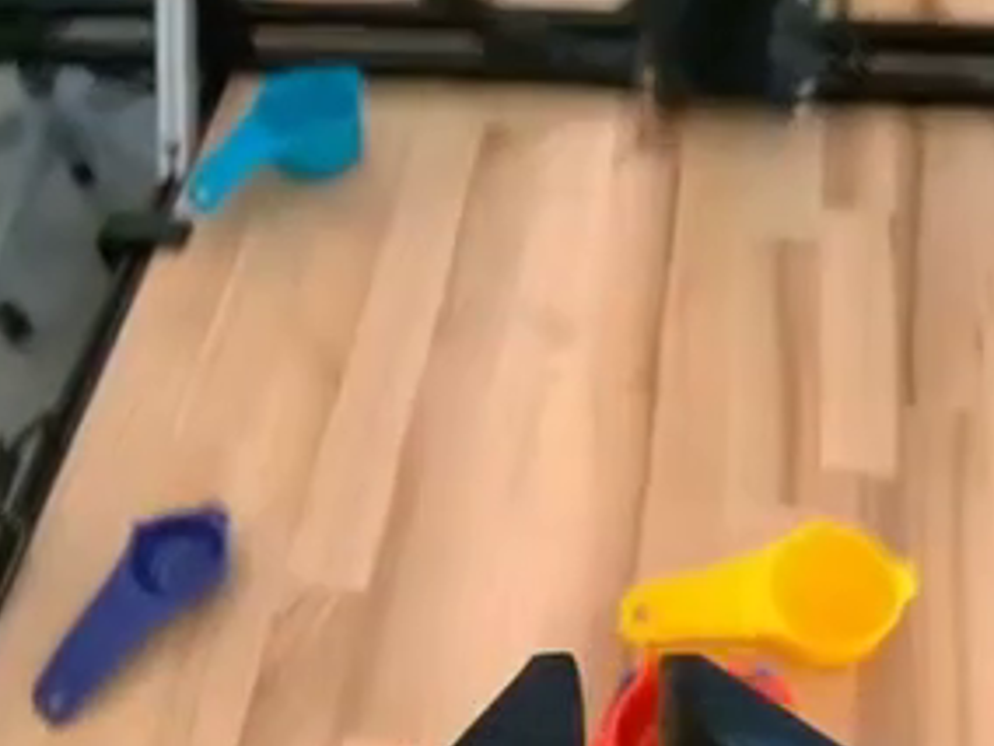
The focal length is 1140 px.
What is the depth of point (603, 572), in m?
0.596
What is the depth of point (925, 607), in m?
0.574
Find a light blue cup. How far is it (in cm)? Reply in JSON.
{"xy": [295, 131], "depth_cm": 74.4}
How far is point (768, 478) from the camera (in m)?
0.621
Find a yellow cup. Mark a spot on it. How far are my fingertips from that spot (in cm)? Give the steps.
Where the fingertips would meet: pixel (629, 693), depth ≈ 10.9 cm
Yellow cup: pixel (806, 597), depth ≈ 53.0 cm
Ahead = object depth - fingertip depth = 53.0 - 10.9 = 42.1 cm
Right of the fingertips ≈ 12.4 cm
Down from the fingertips ≈ 2.7 cm
Total distance = √(ahead² + right² + down²) = √(42.1² + 12.4² + 2.7²) = 44.0 cm
